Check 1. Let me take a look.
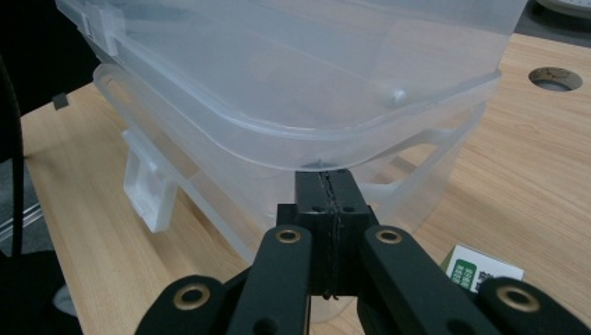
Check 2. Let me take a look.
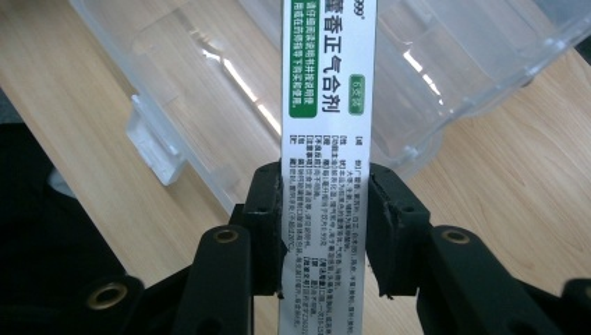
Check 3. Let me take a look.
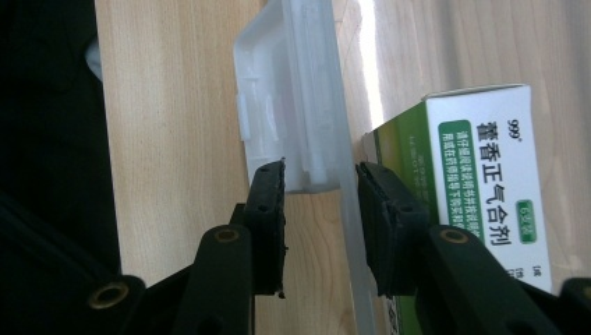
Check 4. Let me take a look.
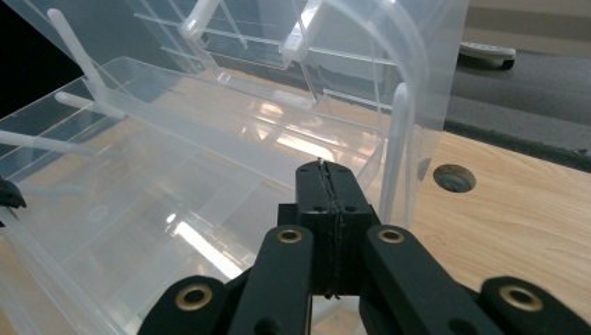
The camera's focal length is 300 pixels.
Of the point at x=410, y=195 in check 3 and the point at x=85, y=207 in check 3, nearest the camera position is the point at x=410, y=195 in check 3.
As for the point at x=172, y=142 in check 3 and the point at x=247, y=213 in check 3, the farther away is the point at x=172, y=142 in check 3.
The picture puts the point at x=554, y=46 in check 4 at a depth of 1.085 metres.
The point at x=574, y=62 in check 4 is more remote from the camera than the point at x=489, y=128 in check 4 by 0.264 metres.
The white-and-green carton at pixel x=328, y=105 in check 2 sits 0.091 metres from the camera.
